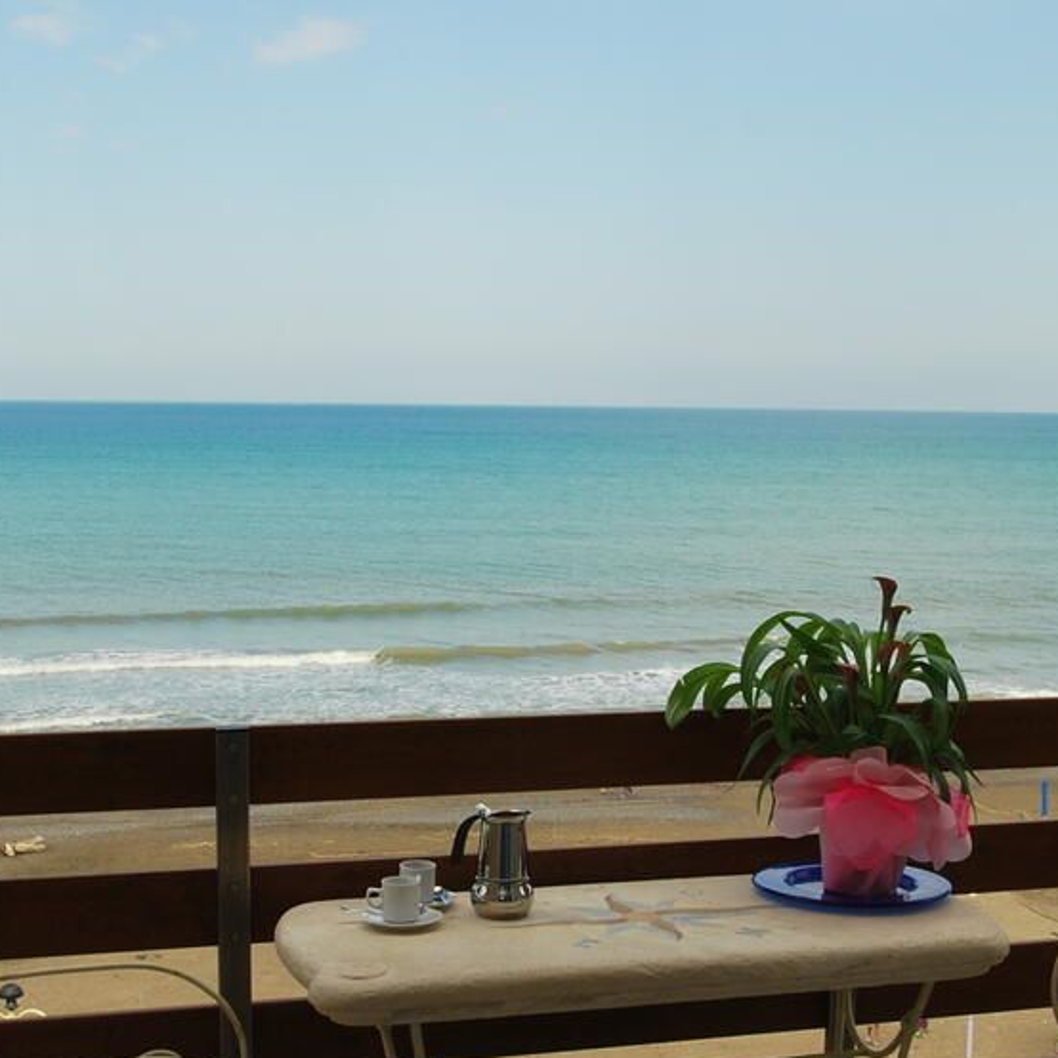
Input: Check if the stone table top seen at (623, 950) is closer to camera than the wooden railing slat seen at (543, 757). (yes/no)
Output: Yes
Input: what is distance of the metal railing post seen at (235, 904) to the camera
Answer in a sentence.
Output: That's 3.11 m.
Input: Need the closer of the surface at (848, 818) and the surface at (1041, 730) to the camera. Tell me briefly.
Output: Going with the surface at (848, 818).
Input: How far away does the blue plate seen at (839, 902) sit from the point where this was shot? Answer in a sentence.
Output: That's 3.07 m.
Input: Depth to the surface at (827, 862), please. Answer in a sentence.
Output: The depth is 3.09 m.
